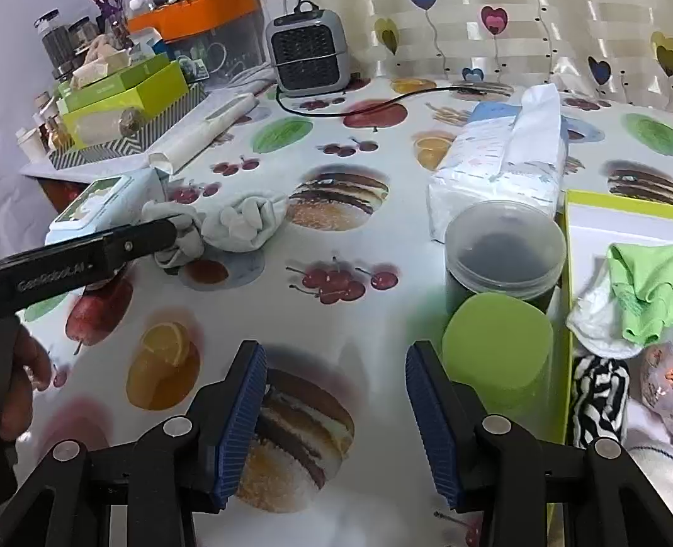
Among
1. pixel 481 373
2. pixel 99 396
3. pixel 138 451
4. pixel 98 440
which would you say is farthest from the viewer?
pixel 99 396

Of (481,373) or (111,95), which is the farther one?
(111,95)

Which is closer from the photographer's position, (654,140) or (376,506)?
(376,506)

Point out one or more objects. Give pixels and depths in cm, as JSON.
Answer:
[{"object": "dark jar", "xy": [505, 254], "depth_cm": 18.9}, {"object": "green cloth", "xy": [656, 292], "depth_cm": 13.9}, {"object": "green-lidded jar", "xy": [499, 342], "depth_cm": 15.5}, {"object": "green-rimmed box", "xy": [650, 210], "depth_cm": 22.2}, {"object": "tissue pack", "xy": [505, 159], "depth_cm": 21.8}]

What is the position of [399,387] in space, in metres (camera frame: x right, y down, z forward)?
(0.036, 0.066, 0.215)

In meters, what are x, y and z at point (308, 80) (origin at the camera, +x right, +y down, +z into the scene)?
(-0.042, -0.294, 0.541)

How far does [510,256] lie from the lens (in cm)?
18.8

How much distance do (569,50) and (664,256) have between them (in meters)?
0.51

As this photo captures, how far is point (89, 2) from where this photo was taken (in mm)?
793

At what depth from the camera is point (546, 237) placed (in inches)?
7.51

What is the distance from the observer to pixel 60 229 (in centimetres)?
30.9

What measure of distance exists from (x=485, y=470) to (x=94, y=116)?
738 mm

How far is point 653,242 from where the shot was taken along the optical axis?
23.2 centimetres

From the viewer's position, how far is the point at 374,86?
544mm

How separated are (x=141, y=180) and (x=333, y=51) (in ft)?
1.09

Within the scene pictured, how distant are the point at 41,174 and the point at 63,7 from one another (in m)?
0.55

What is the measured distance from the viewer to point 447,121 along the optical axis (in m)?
0.42

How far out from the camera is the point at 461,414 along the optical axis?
0.08 meters
